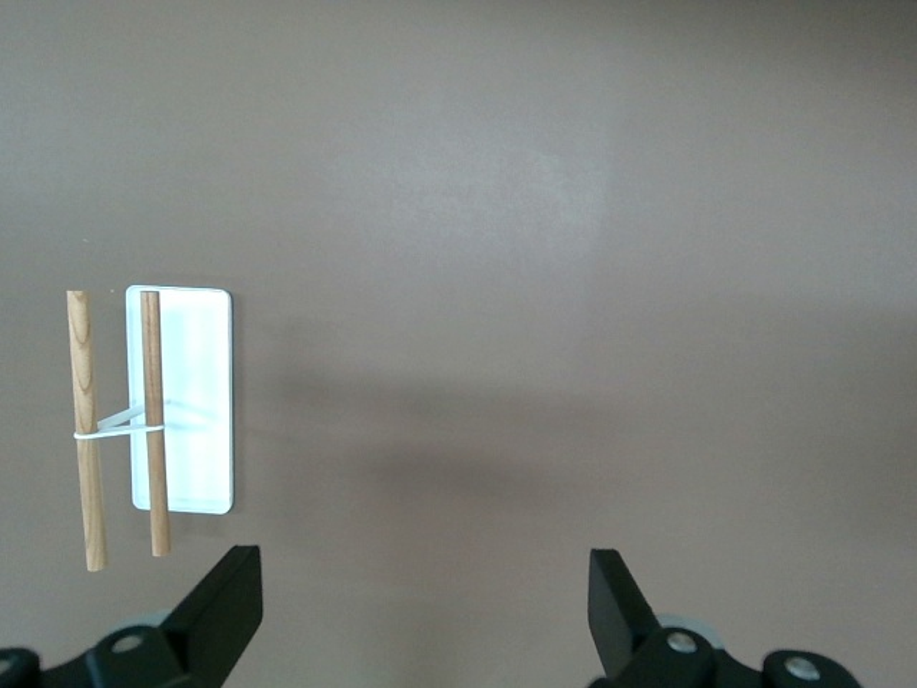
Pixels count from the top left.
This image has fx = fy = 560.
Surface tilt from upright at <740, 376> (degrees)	90
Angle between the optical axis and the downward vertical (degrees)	9
